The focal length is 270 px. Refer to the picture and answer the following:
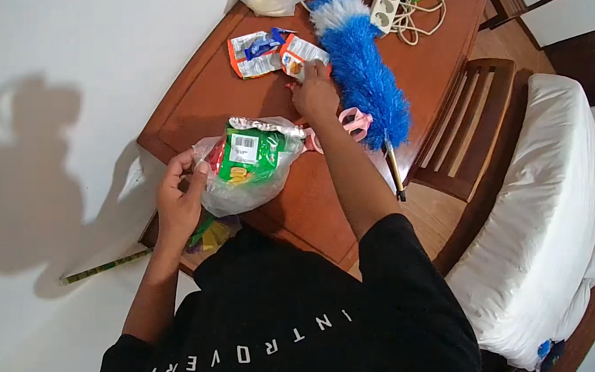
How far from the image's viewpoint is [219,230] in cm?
131.3

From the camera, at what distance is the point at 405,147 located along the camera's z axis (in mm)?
630

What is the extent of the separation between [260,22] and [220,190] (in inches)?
15.97

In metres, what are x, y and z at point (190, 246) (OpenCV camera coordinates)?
(-0.530, 0.317, 1.262)

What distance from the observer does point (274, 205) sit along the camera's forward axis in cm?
60.1

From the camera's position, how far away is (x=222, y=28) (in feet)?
1.724

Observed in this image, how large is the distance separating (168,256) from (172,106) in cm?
35.1

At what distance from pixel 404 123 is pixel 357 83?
0.469ft

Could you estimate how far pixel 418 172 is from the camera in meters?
0.629

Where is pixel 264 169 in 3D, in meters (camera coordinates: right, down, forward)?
(-0.054, -0.026, 0.439)

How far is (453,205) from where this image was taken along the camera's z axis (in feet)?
4.871

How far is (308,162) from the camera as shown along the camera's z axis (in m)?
0.601

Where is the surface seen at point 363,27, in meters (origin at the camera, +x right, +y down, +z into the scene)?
(0.159, -0.339, 0.506)

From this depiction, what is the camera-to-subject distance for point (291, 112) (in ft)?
1.911

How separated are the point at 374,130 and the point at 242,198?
32.7cm

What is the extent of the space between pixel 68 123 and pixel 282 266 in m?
0.502

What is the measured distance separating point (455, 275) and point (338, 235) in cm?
117.4

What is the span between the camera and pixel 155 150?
0.531m
